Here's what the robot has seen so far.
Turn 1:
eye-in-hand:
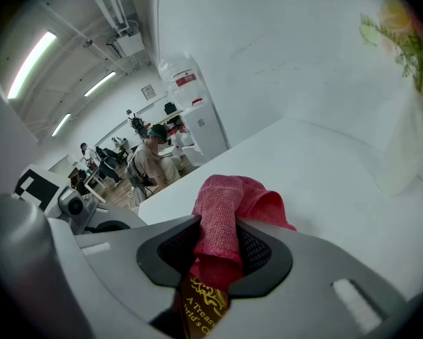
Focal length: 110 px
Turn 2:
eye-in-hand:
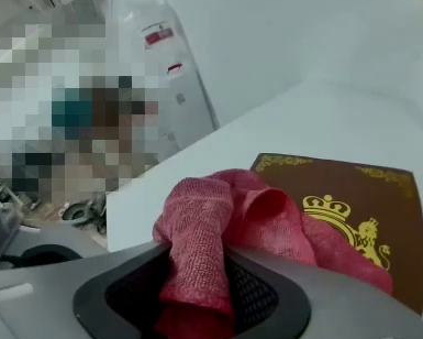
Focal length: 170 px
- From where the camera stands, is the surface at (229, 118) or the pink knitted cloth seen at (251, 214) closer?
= pink knitted cloth seen at (251, 214)
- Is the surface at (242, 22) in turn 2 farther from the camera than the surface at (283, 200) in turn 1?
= Yes
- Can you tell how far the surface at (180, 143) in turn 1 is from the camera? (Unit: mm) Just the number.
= 1981
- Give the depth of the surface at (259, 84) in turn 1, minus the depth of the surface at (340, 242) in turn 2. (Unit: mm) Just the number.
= 245
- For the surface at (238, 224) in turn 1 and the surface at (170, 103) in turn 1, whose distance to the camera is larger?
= surface at (170, 103) in turn 1
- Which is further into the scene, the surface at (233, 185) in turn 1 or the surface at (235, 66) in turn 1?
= surface at (235, 66) in turn 1
